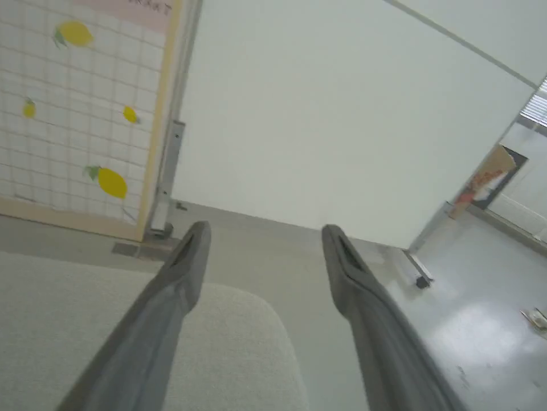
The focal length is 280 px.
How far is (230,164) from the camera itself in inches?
40.12

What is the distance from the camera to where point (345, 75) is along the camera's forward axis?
919 millimetres

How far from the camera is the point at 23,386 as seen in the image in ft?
0.726

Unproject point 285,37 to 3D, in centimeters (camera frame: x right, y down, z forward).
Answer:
(3.5, -49.0, 81.6)

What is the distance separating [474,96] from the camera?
3.482 ft

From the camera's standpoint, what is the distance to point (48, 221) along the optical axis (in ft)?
2.602

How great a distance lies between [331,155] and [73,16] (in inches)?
33.93

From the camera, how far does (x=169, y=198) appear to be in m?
1.051

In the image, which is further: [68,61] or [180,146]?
[180,146]

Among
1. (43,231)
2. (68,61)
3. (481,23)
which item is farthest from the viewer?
(481,23)

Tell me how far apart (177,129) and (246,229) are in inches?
18.25

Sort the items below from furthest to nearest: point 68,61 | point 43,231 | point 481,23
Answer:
point 481,23
point 43,231
point 68,61

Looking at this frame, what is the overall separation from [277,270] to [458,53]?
3.150ft

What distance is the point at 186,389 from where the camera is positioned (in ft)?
0.927

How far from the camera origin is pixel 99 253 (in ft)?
2.569

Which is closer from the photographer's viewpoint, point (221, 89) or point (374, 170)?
point (221, 89)

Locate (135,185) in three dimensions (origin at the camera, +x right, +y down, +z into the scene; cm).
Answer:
(-39.6, -5.7, 78.5)

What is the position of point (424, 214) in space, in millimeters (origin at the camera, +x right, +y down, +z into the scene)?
(716, 44, 1376)

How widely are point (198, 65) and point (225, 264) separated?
0.628 m

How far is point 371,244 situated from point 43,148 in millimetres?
1372

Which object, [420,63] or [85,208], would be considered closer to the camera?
[85,208]

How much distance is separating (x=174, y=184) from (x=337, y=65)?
683 mm

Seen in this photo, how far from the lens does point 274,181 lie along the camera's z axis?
110.1cm
